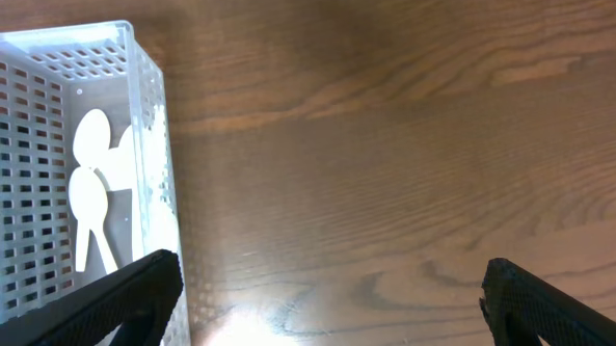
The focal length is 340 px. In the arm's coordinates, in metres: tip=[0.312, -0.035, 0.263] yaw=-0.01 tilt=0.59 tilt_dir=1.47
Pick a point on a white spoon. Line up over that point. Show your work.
White spoon: at (88, 201)
Going straight down, the gripper lands at: (314, 229)
Gap right in the image ≈ -0.234 m
Gap up in the image ≈ 0.027 m
Image right, in the arm's axes = (cos(yaw), sin(yaw)) = (cos(-0.01), sin(-0.01)) = (1.000, -0.010)
Image up, in the arm's axes = (-sin(yaw), cos(yaw)) = (0.010, 1.000)
Move = gap right × image right + gap up × image up = -0.234 × (1.000, -0.010) + 0.027 × (0.010, 1.000) = (-0.234, 0.029) m
Target = tip + move = (0.312, -0.035) + (-0.234, 0.029) = (0.078, -0.006) m
Length of the move = √((-0.234)² + 0.029²) = 0.236 m
Lined up before moving (within 0.02 m)? 0.236 ≥ 0.02, so no
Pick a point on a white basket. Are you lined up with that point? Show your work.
White basket: at (79, 69)
Going straight down, the gripper lands at: (314, 229)
Gap right in the image ≈ -0.245 m
Gap up in the image ≈ 0.160 m
Image right, in the arm's axes = (cos(yaw), sin(yaw)) = (cos(-0.01), sin(-0.01)) = (1.000, -0.010)
Image up, in the arm's axes = (-sin(yaw), cos(yaw)) = (0.010, 1.000)
Move = gap right × image right + gap up × image up = -0.245 × (1.000, -0.010) + 0.160 × (0.010, 1.000) = (-0.243, 0.162) m
Target = tip + move = (0.312, -0.035) + (-0.243, 0.162) = (0.069, 0.127) m
Length of the move = √((-0.243)² + 0.162²) = 0.292 m
Lined up (within 0.02 m)? 0.292 ≥ 0.02, so no
